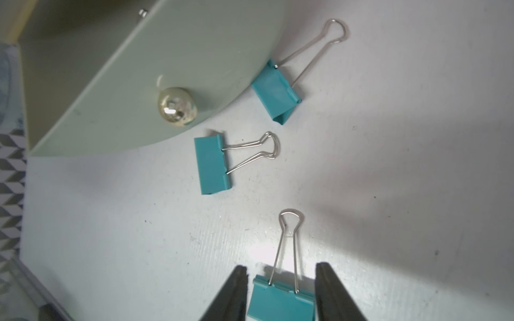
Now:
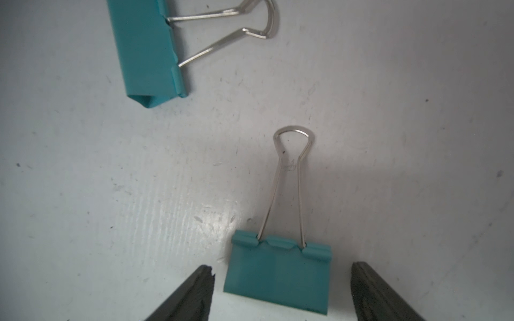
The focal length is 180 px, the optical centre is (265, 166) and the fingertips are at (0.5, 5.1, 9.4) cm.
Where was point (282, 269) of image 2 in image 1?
[282, 305]
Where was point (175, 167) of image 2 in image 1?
[223, 229]
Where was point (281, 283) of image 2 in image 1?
[281, 316]
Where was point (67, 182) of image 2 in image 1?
[167, 232]
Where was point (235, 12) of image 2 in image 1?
[257, 144]
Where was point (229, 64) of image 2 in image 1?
[253, 171]
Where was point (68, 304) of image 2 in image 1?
[161, 310]
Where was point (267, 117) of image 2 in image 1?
[275, 202]
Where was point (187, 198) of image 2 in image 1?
[230, 249]
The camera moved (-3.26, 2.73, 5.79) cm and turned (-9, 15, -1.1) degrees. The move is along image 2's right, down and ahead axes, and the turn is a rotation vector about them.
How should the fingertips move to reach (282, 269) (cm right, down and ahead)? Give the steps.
Same point in image 1: (282, 305)
Lens distortion: small
Corrected for the turn = (282, 305) rotated by (9, -15, 1.1) degrees = (233, 265)
Shift in x = 233 - 282 = -49 px
Pixels from centre = 233 - 265 = -32 px
Depth = (focal length * move right - pixels from centre * move ahead) / shift = (180 * (-3.26) - (-32) * 5.79) / (-49) = (-586.8 - (-185.28)) / (-49) = -401.52 / (-49) = 8.2 cm
Right of the camera ~ 0.7 cm
Down from the camera ~ 4.4 cm
From the fingertips = (right, down, depth) - fingertips = (0.7, 4.4, 8.2) - (0.5, 5.1, 9.4) = (0.2, -0.7, -1.2) cm
Between the fingers? maybe
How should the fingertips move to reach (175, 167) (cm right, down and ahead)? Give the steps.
Same point in image 1: (223, 229)
Lens distortion: small, but non-square pixels can throw off triangulation
Estimated depth ~ 10.1 cm
Right of the camera = (x - centre x) * depth / focal length = (175 - 265) * 10.1 / 180 = -5.0 cm
Down from the camera = (y - centre y) * depth / focal length = (167 - 166) * 10.1 / 180 = 0.1 cm
From the fingertips = (right, down, depth) - fingertips = (-5.0, 0.1, 10.1) - (0.5, 5.1, 9.4) = (-5.5, -5.0, 0.7) cm
Between the fingers? no
